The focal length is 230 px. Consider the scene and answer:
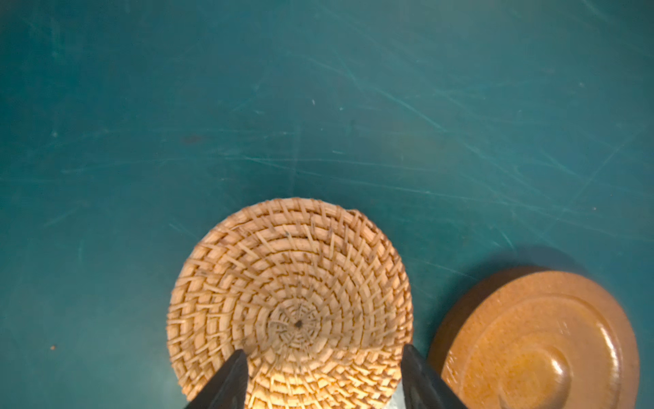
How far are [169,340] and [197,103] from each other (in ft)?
0.288

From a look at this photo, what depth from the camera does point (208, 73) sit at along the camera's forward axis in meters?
0.094

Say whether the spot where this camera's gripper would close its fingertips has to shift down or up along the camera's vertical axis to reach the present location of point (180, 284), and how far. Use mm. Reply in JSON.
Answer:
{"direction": "up", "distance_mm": 29}

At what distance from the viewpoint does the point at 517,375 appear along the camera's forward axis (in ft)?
0.365

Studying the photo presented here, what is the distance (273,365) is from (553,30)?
0.192m

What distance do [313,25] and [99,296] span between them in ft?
0.455

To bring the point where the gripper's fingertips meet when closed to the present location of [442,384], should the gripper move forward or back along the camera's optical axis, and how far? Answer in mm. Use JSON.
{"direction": "back", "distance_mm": 25}

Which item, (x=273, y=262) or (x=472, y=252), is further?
(x=472, y=252)

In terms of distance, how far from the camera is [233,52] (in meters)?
0.095

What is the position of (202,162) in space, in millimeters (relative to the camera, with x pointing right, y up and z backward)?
(-51, 24, -96)

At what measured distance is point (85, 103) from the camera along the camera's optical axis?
0.090m

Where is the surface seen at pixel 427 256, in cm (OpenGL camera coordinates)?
(5.0, -1.5, -11.0)

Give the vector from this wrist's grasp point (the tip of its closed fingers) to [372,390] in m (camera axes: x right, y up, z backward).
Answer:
(0.022, -0.015, -0.002)

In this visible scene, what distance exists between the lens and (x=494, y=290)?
0.106 metres

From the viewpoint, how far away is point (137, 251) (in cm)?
9.5

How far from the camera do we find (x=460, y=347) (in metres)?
0.105

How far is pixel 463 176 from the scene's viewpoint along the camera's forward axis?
110 mm

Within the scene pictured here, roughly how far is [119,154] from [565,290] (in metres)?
0.205

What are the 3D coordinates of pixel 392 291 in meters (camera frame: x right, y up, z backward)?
(0.028, -0.026, -0.093)

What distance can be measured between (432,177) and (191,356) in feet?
0.405

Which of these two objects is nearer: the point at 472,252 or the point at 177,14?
the point at 177,14

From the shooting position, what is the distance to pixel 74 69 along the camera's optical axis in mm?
89

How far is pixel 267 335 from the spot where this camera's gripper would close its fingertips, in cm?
2.3
